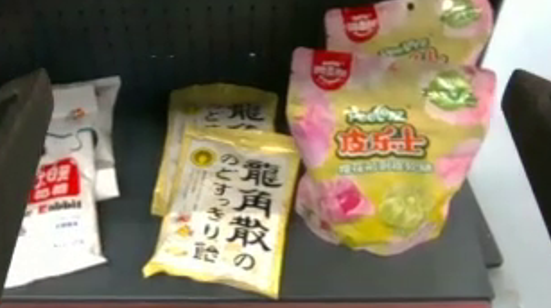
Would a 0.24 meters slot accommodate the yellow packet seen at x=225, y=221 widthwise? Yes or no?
yes
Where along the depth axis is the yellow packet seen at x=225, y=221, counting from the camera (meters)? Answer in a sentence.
The distance between the lens and the yellow packet seen at x=225, y=221 is 0.595 meters.
